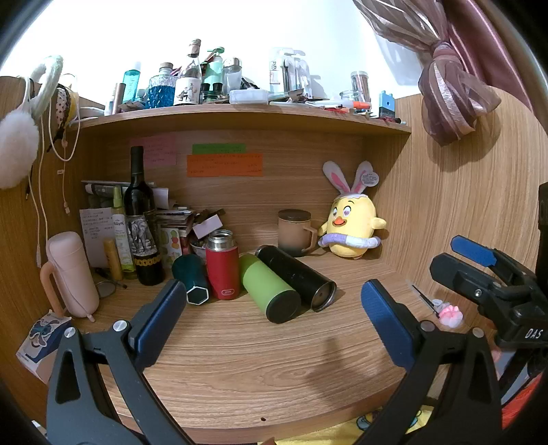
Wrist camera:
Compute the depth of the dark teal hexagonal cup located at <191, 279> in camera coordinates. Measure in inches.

Looks like 13.8 inches.

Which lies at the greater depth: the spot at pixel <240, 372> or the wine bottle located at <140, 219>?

The wine bottle located at <140, 219> is further.

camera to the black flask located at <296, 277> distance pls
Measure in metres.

Looks like 0.373 metres.

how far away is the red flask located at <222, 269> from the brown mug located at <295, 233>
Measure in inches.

It's about 9.7 inches.

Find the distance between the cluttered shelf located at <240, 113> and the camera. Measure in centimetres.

Roughly 33.7 centimetres from the viewpoint.

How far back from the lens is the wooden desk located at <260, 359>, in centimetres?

I'd estimate 24.9 centimetres.

